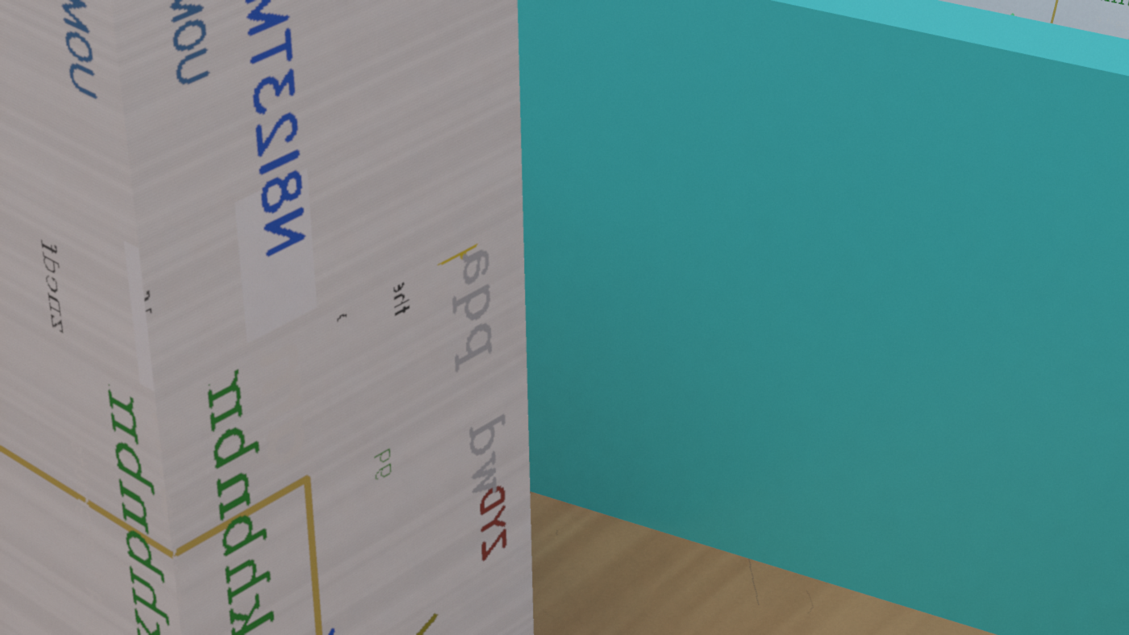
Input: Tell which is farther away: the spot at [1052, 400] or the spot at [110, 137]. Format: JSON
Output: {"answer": "spot at [1052, 400]"}
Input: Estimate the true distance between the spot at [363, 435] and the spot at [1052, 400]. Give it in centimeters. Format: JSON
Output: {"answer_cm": 20.7}
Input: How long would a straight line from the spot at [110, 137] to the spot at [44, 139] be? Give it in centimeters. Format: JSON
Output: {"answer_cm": 1.2}
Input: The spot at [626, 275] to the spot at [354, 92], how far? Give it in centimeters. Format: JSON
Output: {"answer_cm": 23.4}
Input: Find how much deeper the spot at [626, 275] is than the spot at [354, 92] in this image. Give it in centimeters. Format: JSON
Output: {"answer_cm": 23.1}
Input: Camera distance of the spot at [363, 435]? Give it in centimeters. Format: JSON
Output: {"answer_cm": 30.7}
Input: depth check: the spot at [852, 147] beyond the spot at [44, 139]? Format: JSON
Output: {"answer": true}
